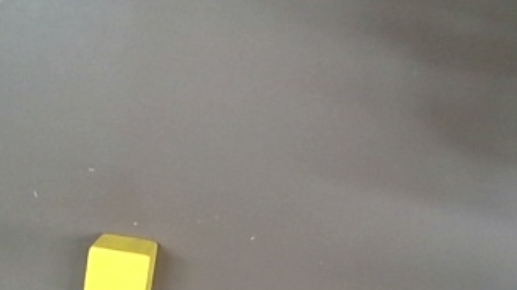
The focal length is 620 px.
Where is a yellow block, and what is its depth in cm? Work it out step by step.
Location: (121, 260)
Edge pixels: (86, 267), (153, 278)
Size in pixels = sqrt((153 - 86)^2 + (278 - 267)^2) = 68 px
Real size ≈ 5.5 cm
Depth = focal length * real size / size in pixels = 620 * 5.5 / 68 = 50.1 cm
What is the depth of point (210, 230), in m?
0.538
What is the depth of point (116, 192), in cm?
53.3
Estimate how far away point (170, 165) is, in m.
0.529
